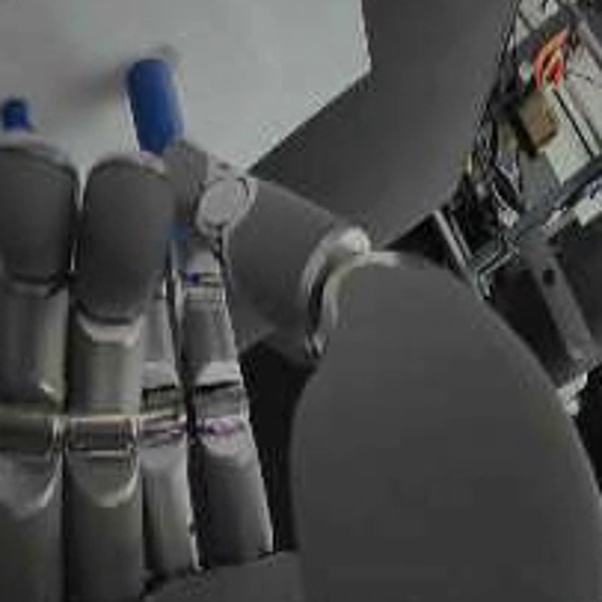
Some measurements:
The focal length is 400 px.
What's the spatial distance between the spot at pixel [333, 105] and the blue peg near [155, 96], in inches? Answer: 5.3
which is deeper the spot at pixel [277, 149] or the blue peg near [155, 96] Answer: spot at pixel [277, 149]
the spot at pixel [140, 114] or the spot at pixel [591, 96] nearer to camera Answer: spot at pixel [140, 114]
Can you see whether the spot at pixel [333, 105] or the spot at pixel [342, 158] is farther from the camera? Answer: spot at pixel [342, 158]
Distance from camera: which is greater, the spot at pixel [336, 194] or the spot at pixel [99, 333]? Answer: spot at pixel [336, 194]
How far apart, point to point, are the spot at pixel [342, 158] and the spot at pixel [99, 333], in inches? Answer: 9.7
